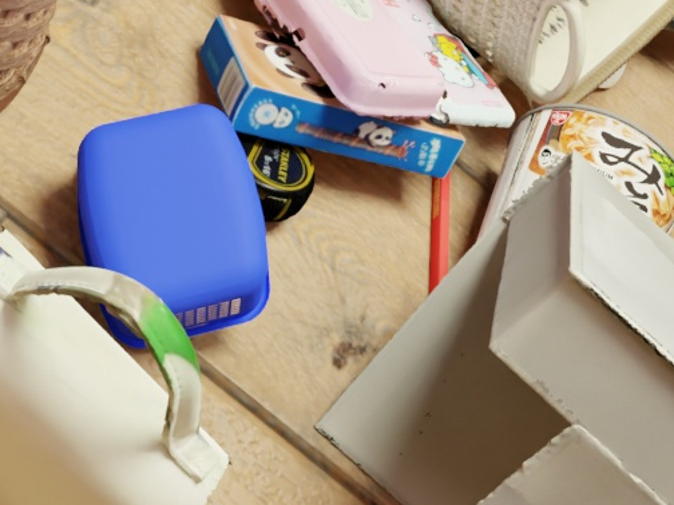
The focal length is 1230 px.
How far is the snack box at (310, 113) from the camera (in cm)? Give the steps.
Edges: (200, 44), (447, 174)
Physical size ≈ 17.2 cm
Size in the image = √((447 − 200)² + (174 − 44)²) = 279 px
Distance from the camera = focal length × physical size / size in the image = 1230 × 17.2 / 279 = 75.8 cm
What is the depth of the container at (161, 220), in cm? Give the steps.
Edges: (187, 105), (187, 336)
Physical size ≈ 12.0 cm
Size in the image = 336 − 105 = 231 px
Distance from the camera = focal length × physical size / size in the image = 1230 × 12.0 / 231 = 63.9 cm
